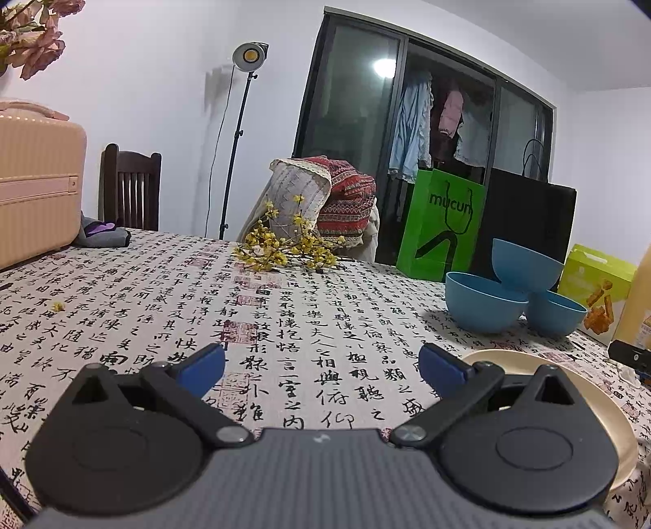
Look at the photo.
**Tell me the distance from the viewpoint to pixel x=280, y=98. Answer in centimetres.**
181.5 centimetres

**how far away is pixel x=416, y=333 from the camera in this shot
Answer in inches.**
16.2 inches

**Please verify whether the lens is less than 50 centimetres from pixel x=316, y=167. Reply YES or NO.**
NO

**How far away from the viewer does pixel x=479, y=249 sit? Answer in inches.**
29.2 inches

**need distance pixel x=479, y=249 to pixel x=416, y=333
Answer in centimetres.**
46.5 centimetres

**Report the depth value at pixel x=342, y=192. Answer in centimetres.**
125.1 centimetres

